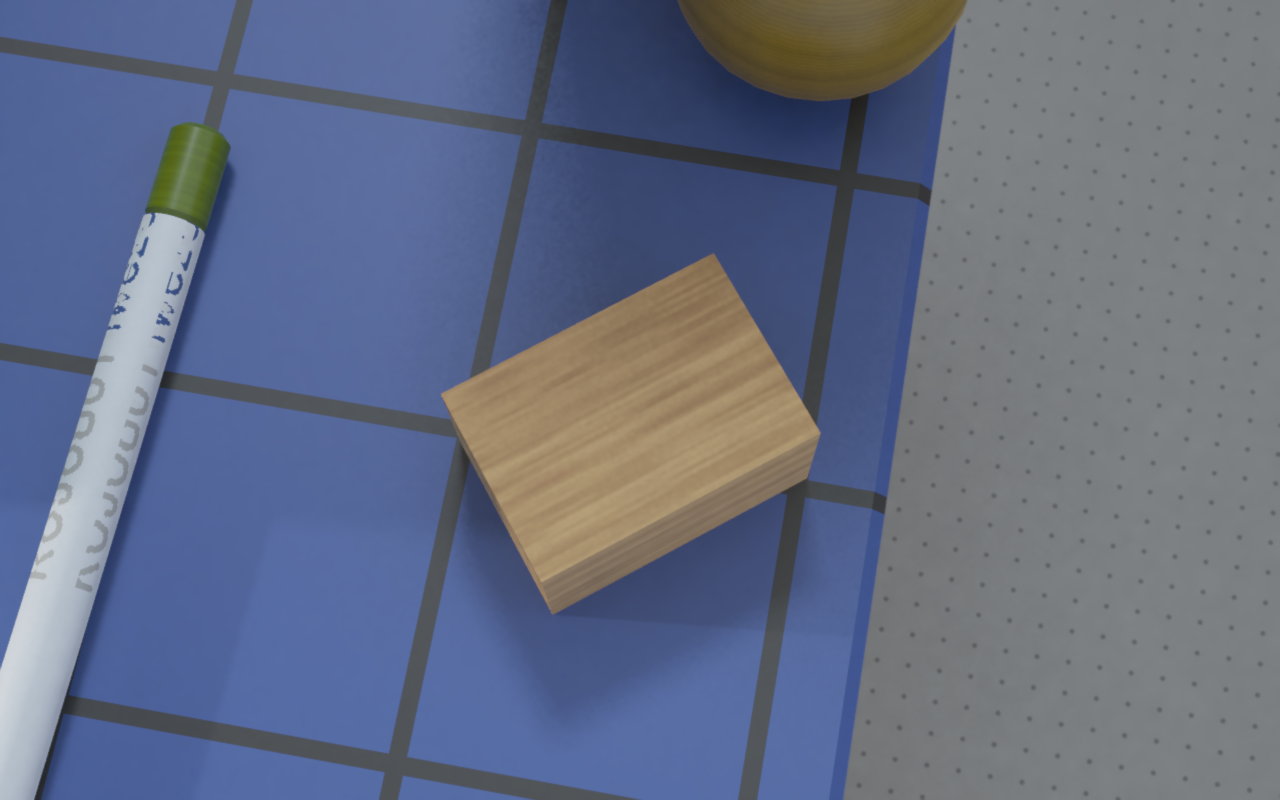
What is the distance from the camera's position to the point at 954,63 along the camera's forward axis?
1267mm

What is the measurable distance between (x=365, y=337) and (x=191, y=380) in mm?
25

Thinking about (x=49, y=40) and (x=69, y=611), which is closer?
(x=69, y=611)

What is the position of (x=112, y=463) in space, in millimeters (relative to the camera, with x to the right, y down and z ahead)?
(-71, 9, 247)

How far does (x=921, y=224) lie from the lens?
0.870 ft

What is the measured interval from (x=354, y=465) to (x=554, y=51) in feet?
0.225

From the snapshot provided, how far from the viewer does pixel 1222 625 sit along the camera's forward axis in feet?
3.788

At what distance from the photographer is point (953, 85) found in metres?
1.262

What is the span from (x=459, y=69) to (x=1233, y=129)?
1.077 metres

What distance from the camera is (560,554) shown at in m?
0.227

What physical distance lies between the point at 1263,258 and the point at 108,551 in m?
1.095

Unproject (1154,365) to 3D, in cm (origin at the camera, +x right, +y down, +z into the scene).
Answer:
(33.6, -2.3, 120.3)

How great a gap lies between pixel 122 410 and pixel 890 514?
3.148ft

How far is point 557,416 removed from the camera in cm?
23.2

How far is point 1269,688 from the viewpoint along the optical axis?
1143 mm

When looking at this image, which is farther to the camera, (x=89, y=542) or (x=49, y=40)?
(x=49, y=40)

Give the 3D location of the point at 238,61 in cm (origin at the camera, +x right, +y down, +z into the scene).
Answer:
(-5.9, -5.0, 27.3)

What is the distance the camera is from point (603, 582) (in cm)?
24.6

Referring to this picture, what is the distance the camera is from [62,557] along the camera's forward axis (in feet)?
0.797

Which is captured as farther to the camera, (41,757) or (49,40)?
(49,40)

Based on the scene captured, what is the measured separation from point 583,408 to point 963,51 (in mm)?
1089
